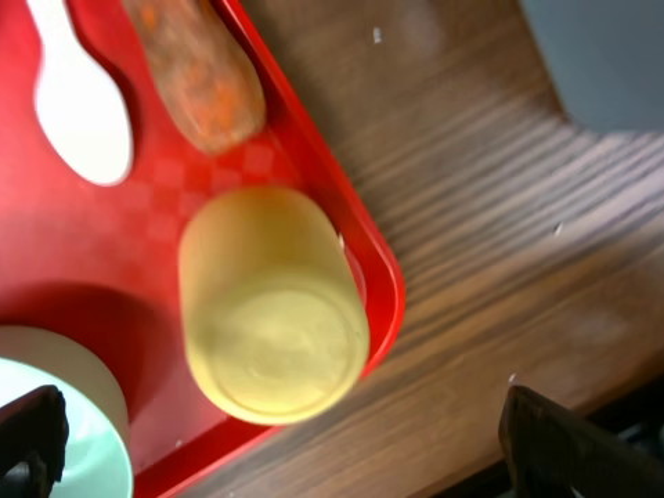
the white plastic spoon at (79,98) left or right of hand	left
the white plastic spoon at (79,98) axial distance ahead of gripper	11.2 centimetres
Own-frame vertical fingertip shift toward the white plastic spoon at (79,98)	up
